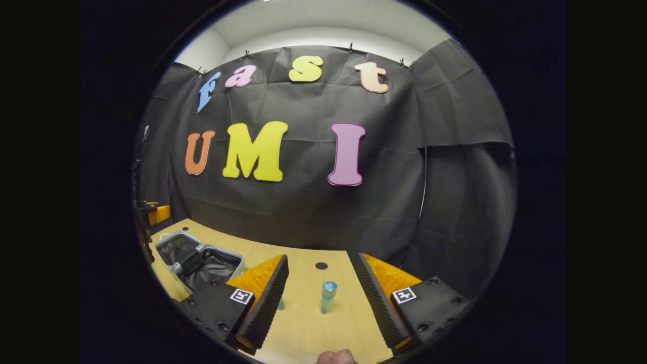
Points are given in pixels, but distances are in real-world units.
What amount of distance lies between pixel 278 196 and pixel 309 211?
18.2cm

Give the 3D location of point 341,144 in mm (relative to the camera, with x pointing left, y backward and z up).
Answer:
(-106, -763, 294)

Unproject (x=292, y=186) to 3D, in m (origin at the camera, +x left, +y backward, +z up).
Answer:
(0.137, -0.825, 0.064)

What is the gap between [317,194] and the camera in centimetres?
83.4

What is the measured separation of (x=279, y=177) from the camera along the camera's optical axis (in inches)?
32.61

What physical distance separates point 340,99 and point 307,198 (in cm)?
62.0

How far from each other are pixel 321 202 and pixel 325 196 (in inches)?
1.68

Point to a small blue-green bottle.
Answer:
(328, 297)

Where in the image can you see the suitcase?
(202, 258)

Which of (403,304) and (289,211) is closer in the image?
(403,304)

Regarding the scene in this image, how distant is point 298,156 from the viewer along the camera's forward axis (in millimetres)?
796

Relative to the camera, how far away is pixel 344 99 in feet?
2.359

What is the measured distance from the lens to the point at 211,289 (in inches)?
2.56

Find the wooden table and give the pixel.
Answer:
[304,324]

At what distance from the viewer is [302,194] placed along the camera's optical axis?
0.834 meters

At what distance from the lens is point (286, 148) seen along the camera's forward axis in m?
0.790

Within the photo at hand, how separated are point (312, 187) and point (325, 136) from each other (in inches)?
11.47

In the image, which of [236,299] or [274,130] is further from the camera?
[274,130]

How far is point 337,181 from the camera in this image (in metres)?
0.804

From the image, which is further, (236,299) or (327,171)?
(327,171)
